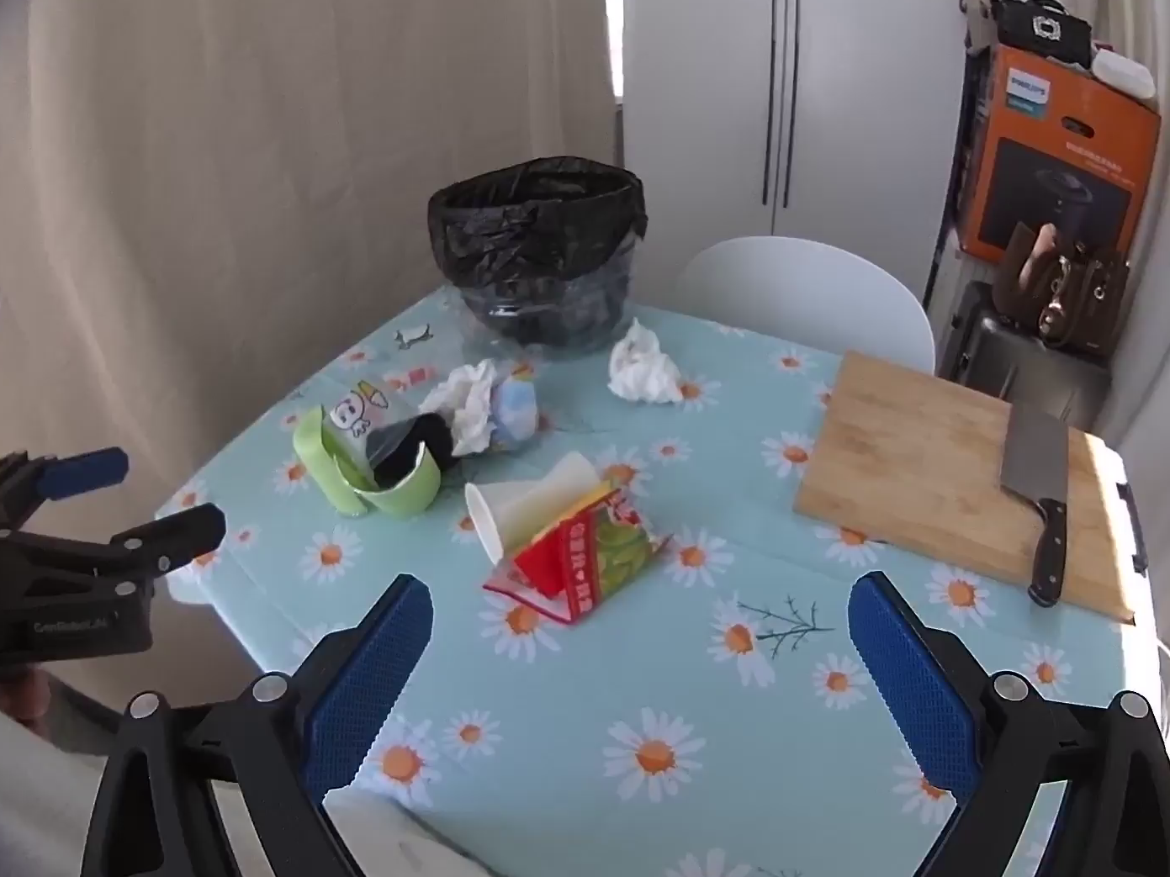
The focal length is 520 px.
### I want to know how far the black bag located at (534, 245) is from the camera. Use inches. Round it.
18 in

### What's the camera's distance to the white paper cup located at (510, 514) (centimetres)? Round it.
33 cm

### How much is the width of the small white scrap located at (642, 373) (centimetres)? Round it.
6 cm

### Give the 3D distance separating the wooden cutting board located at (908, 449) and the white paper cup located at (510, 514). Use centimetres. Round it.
35 cm

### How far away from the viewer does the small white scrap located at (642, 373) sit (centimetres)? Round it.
50 cm

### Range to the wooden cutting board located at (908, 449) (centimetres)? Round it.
43 cm

